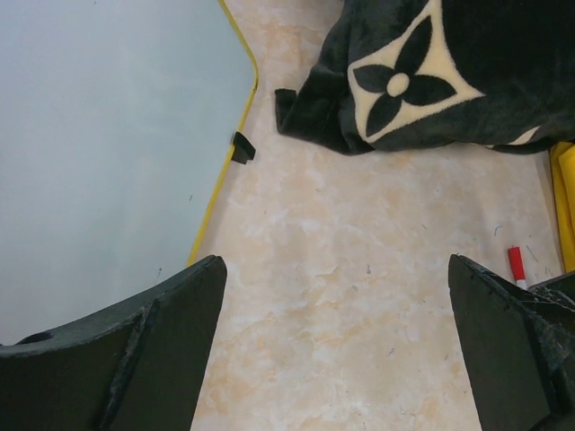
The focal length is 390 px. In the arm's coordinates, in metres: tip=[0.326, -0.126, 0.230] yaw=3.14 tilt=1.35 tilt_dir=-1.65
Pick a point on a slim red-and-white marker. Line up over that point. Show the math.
Slim red-and-white marker: at (515, 251)
Spot straight below the gripper: (253, 346)
Error right in the picture: about 0.294 m
Error up in the picture: about 0.120 m
Picture right, in the arm's axes = (cos(yaw), sin(yaw)) = (cos(3.14), sin(3.14)) = (-1.000, 0.002)
Picture up, in the arm's axes = (-sin(yaw), cos(yaw)) = (-0.002, -1.000)
Move = error right * picture right + error up * picture up = 0.294 * (-1.000, 0.002) + 0.120 * (-0.002, -1.000) = (-0.294, -0.119) m
Target = tip + move = (0.326, -0.126) + (-0.294, -0.119) = (0.032, -0.245) m
Length of the move = sqrt((-0.294)^2 + (-0.119)^2) = 0.317 m
Lined up before moving (within 0.02 m)? 0.317 >= 0.02, so no
